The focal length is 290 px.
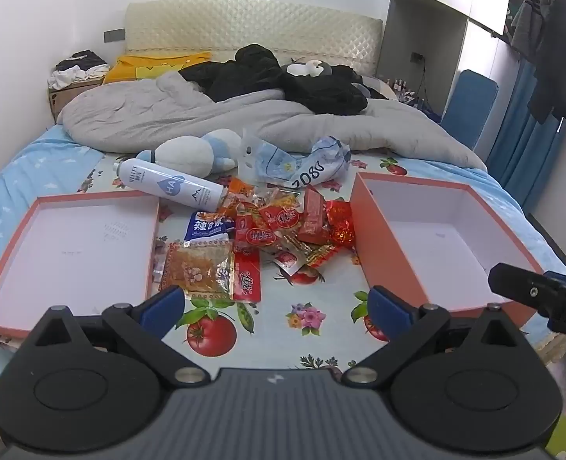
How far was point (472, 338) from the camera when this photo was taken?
0.07 m

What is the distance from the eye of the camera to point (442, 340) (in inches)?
3.28

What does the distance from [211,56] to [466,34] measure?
1.77 meters

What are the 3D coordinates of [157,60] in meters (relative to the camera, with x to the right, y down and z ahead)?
(-0.798, -1.076, 1.504)

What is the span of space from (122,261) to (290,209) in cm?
31.7

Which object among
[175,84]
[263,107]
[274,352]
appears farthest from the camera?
[175,84]

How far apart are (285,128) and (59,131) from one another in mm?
869

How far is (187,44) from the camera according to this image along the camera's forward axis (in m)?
1.60

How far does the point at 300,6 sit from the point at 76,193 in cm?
185.5

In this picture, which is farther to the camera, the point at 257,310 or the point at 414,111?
the point at 414,111

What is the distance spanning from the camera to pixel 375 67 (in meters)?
1.90

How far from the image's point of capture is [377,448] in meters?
0.04

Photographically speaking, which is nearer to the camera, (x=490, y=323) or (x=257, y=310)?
(x=490, y=323)

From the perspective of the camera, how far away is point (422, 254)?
1.845 feet

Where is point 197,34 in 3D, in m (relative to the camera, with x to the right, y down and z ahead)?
(-0.569, -1.303, 1.576)

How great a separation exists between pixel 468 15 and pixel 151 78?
2.09 metres

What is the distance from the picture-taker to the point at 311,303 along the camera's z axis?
0.44 meters

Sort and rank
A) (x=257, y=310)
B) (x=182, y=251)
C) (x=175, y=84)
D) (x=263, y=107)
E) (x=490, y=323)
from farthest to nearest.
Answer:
(x=175, y=84), (x=263, y=107), (x=182, y=251), (x=257, y=310), (x=490, y=323)

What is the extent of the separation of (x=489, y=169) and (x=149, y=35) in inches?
116.60

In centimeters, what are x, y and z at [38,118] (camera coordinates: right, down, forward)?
(-152.0, -67.8, 123.6)

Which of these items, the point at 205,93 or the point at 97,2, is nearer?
the point at 205,93

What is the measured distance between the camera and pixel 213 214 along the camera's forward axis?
0.53 metres

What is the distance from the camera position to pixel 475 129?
1.52 metres
